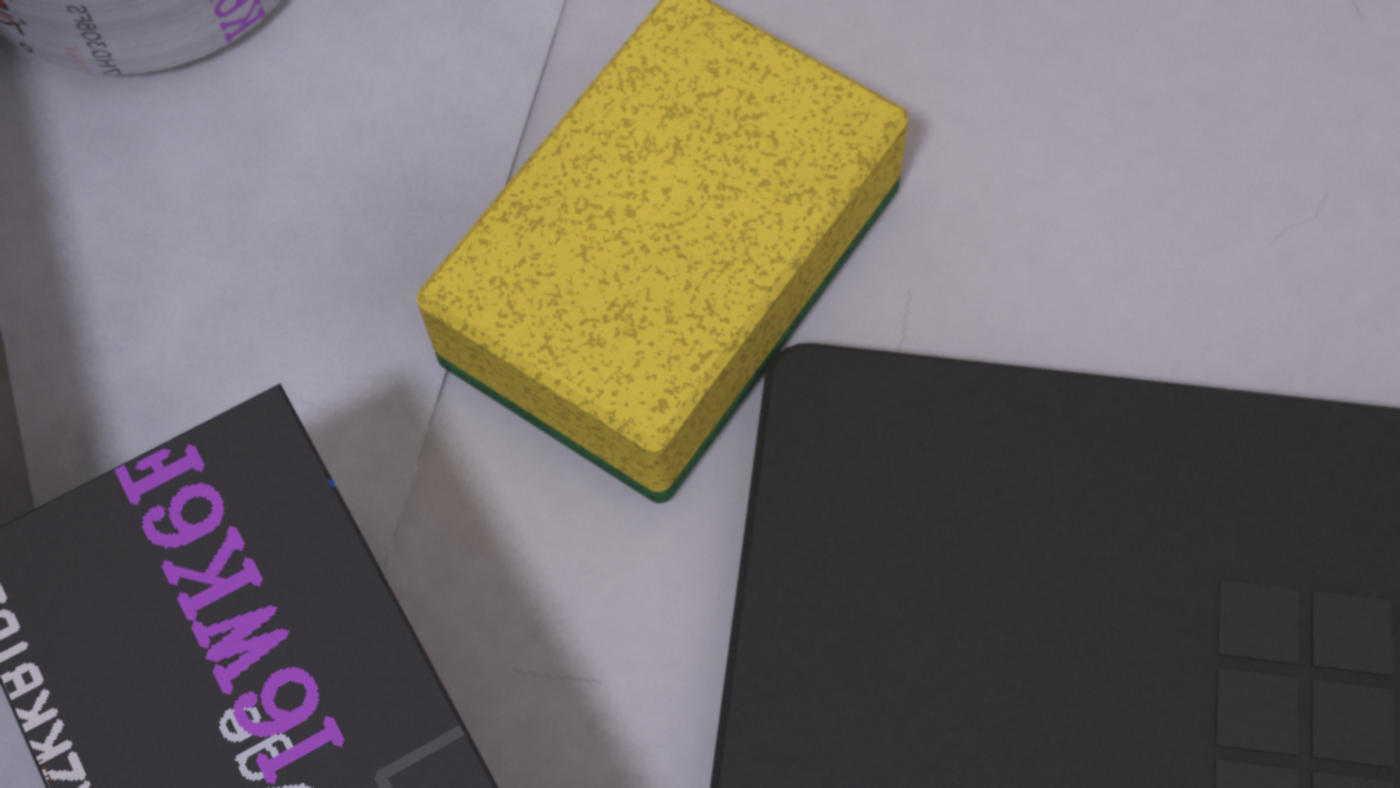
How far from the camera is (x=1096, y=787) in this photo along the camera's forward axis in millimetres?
381

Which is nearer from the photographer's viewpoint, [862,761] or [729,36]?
[862,761]

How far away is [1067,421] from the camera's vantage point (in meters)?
0.413

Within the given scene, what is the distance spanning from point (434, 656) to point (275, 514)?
7.4cm

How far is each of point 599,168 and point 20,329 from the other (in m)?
0.141

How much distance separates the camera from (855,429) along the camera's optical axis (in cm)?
41.4

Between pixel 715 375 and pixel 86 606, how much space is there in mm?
133

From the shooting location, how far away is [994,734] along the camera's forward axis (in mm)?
385

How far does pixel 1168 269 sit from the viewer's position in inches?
17.37

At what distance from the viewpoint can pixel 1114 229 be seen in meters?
0.446

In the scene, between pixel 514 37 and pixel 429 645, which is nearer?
pixel 429 645

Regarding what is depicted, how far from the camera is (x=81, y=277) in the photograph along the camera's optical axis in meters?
0.444

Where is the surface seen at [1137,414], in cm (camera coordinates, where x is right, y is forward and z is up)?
(9.5, 41.4, -0.4)

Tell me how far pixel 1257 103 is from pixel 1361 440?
9.4 centimetres

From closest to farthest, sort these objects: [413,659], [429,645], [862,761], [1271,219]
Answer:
[413,659] → [862,761] → [429,645] → [1271,219]

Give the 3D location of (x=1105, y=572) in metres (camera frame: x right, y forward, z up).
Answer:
(0.085, 0.399, -0.037)

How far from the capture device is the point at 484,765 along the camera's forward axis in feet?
1.069
